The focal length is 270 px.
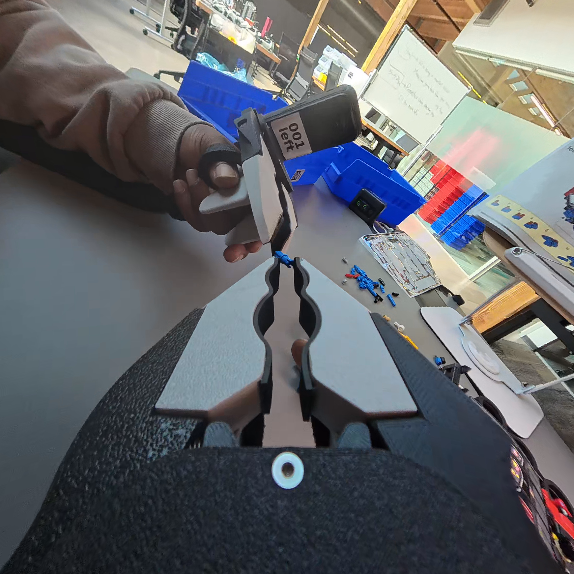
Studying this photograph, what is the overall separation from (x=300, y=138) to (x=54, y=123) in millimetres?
214

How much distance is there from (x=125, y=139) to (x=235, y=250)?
0.487 ft

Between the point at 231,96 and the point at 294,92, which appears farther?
the point at 294,92

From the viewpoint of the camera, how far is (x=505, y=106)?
411.2 cm

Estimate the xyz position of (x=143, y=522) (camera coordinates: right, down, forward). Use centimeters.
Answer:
(-2.3, 3.8, 4.4)

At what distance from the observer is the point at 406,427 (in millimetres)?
60

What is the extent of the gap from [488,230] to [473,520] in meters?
0.506

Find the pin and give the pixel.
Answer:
(284,258)

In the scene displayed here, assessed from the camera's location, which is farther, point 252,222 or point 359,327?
point 252,222

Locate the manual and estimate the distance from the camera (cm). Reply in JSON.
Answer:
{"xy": [555, 215], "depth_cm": 37.4}

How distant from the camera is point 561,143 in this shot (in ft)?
11.105

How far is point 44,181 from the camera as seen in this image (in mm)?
250

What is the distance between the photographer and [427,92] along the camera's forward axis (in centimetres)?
259.1

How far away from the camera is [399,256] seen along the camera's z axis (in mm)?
576

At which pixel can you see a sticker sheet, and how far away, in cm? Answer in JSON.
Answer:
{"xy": [399, 270], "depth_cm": 54.3}

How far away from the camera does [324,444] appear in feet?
0.696

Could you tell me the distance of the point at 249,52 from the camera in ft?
7.033

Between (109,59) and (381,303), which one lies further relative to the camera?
(109,59)

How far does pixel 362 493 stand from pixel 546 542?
245 mm

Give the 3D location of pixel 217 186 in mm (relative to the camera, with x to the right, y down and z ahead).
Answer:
(-52, -76, 199)
